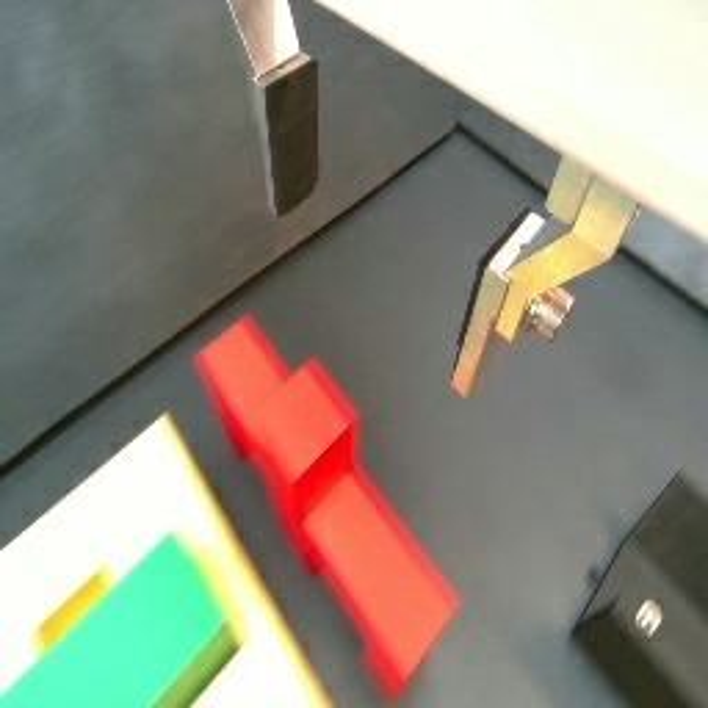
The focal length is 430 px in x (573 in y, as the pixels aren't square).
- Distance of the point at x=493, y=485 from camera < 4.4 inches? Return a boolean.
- false
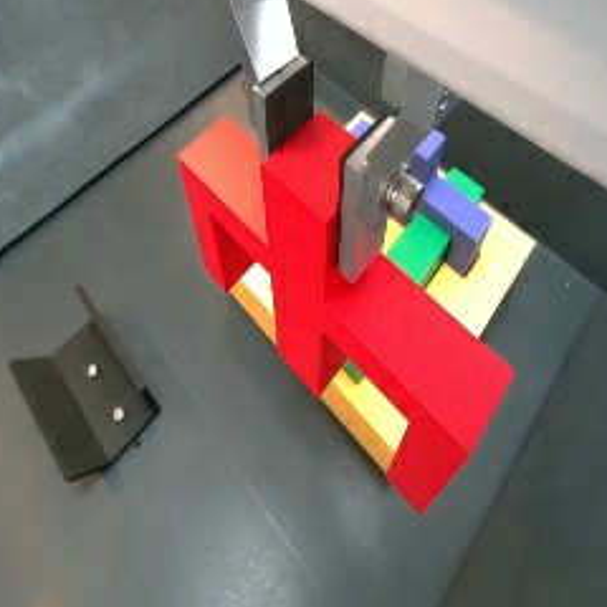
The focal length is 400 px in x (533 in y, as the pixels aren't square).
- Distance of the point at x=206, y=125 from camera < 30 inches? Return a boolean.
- true
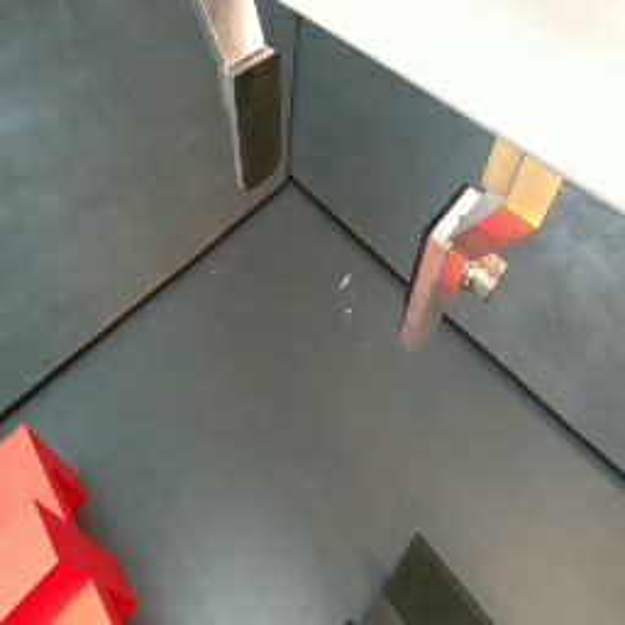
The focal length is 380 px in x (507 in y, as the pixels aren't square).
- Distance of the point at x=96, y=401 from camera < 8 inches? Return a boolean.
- false
